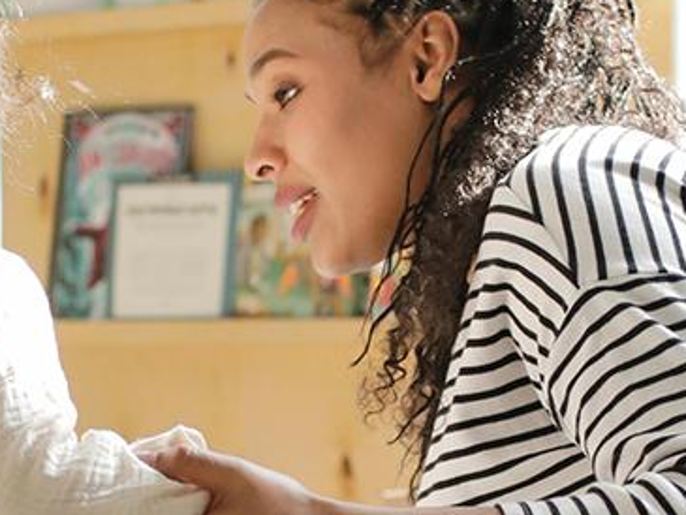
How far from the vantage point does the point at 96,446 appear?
1.05m

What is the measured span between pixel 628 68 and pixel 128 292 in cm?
145

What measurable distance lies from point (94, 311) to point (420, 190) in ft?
4.84

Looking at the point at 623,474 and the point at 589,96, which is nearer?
the point at 623,474

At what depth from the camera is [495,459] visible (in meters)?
1.15

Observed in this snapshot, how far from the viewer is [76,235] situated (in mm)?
2739

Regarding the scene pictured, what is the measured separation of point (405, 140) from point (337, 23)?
0.10 meters

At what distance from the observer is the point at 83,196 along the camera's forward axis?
8.97ft

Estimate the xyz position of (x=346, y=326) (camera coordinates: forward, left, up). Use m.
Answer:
(2.48, 0.00, -0.09)

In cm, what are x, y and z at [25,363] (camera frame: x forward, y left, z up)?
(109, 18, -6)

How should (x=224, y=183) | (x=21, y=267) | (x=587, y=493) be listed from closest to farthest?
(x=587, y=493)
(x=21, y=267)
(x=224, y=183)

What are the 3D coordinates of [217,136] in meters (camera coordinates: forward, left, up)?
(2.68, 0.18, 0.17)

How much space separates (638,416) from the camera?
0.97 metres

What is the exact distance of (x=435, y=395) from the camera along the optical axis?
4.50 ft

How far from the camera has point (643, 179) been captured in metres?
1.06

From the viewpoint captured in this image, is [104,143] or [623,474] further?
[104,143]

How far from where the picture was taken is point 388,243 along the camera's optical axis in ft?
4.34

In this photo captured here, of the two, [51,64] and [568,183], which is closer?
[568,183]

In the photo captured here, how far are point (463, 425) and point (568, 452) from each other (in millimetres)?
70

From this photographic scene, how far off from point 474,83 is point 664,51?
3.77 ft

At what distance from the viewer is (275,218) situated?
2.58 m

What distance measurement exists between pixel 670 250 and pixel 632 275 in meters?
0.03

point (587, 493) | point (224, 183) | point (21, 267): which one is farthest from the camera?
point (224, 183)
